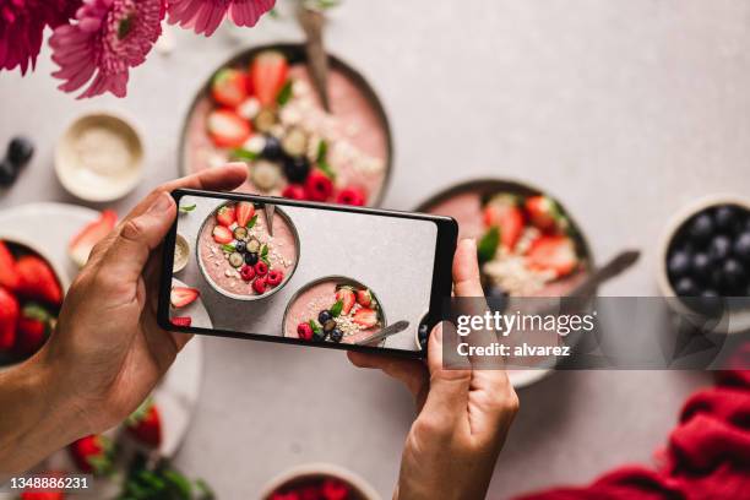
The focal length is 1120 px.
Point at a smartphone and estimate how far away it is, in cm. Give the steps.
Location: (305, 271)
Edges: (163, 261), (450, 283)
Size in the image = √((450 - 163)² + (283 - 261)²) = 288 px
Real size ≈ 16.6 cm
Distance from the camera = focal length × real size / size in the image = 1120 × 16.6 / 288 = 64.6 cm
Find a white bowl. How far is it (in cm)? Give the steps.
Location: (99, 157)
Edges: (74, 195), (125, 119)
Size in the image = √((125 - 74)² + (195 - 119)²) = 92 px
Real size ≈ 6.8 cm
Distance from the camera = focal length × real size / size in the image = 1120 × 6.8 / 92 = 82.8 cm
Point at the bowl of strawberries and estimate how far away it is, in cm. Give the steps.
Location: (292, 128)
Edges: (194, 101), (390, 157)
Size in the image = √((390 - 194)² + (157 - 101)²) = 204 px
Real size ≈ 14.9 cm
Distance from the camera = focal length × real size / size in the image = 1120 × 14.9 / 204 = 81.8 cm
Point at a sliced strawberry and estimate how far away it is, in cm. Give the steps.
Location: (91, 237)
Edges: (71, 257), (114, 211)
Size in the image = √((114 - 71)² + (257 - 211)²) = 63 px
Real size ≈ 4.5 cm
Distance from the camera = focal length × real size / size in the image = 1120 × 4.5 / 63 = 80.0 cm
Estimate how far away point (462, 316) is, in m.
0.643
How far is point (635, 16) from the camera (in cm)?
86.1
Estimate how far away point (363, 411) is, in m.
0.848
